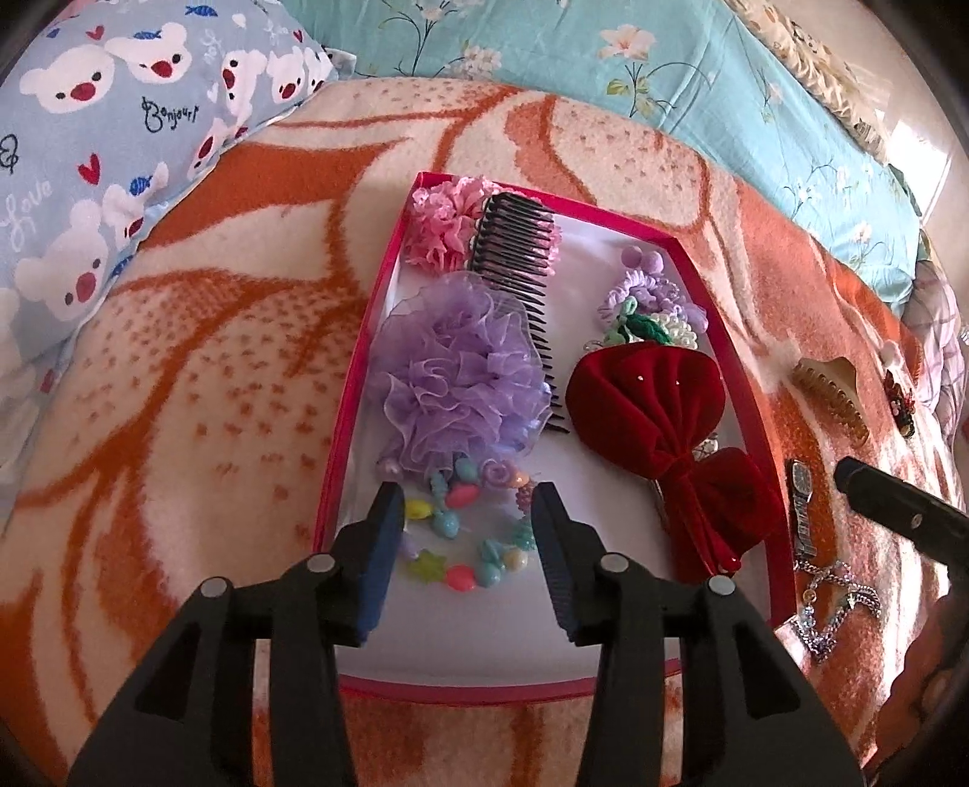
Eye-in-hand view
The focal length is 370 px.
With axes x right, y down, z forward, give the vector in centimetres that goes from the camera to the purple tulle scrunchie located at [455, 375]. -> (-0.4, -0.7, 13.2)
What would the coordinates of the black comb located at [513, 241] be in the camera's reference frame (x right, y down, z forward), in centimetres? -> (2.6, -8.3, 19.0)
